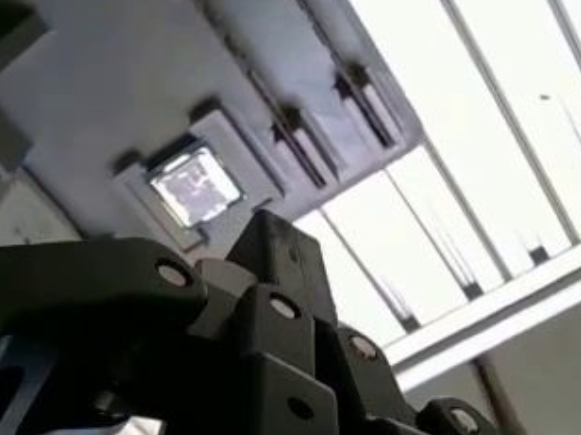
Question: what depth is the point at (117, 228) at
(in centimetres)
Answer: 38.1

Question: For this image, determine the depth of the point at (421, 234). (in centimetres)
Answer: 40.0

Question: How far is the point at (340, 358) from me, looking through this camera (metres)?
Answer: 0.117

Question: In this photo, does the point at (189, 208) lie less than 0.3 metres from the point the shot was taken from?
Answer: No.

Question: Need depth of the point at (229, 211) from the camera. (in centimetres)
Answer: 37.1

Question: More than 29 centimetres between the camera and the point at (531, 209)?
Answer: Yes.

